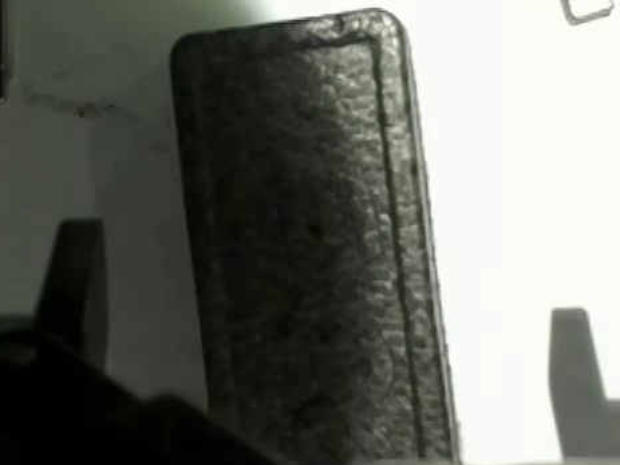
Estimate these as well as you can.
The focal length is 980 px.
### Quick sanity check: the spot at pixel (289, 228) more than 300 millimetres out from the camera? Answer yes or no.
no

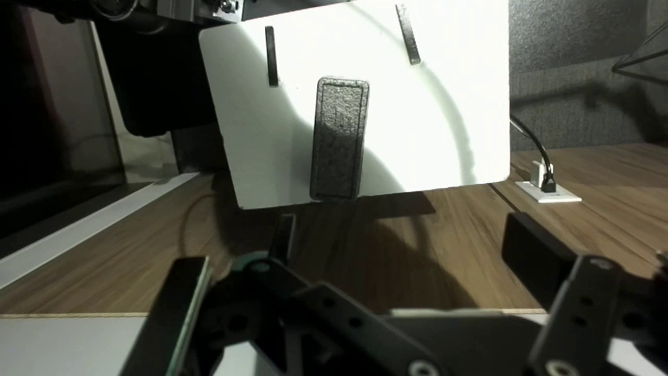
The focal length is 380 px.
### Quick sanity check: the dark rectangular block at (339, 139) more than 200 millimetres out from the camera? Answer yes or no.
yes

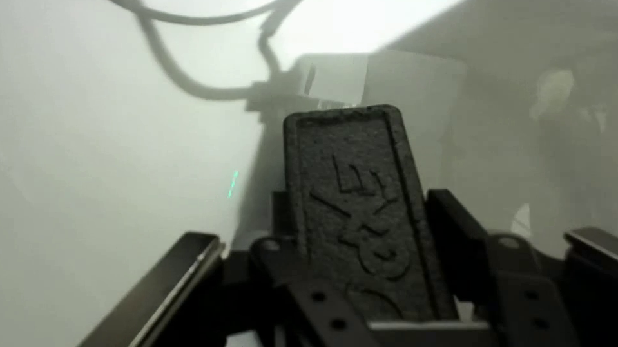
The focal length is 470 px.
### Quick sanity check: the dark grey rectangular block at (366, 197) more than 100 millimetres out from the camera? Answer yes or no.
yes

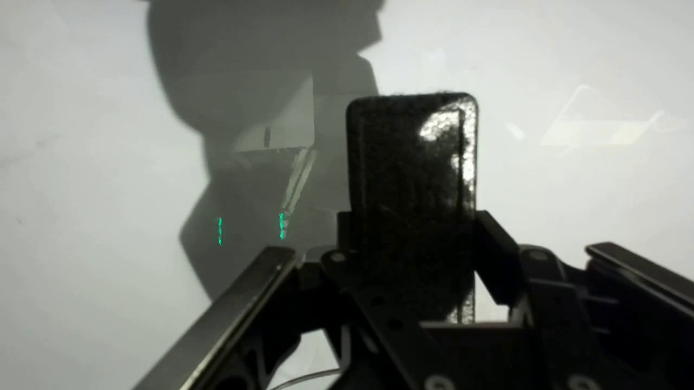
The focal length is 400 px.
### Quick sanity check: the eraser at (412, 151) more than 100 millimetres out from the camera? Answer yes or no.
yes

